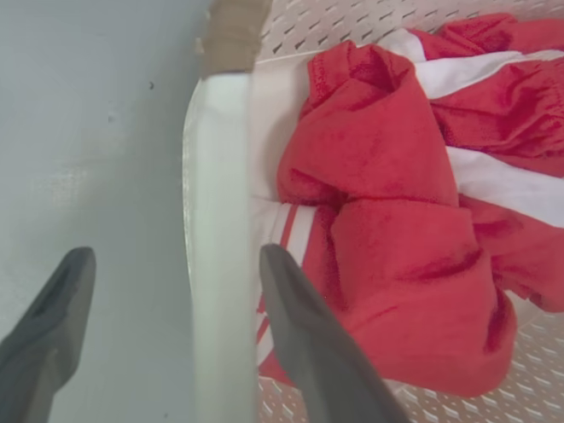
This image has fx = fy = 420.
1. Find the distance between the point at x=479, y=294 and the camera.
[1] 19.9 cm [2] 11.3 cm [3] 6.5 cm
1
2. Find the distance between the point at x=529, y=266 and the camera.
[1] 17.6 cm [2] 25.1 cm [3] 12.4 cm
2
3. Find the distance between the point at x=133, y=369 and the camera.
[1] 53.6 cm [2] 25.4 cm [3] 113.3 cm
2
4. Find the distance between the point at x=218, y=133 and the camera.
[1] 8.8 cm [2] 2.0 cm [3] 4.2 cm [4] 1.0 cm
1
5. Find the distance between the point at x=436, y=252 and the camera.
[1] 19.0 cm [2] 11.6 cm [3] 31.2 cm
1
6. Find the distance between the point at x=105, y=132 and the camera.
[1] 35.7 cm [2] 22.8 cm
2
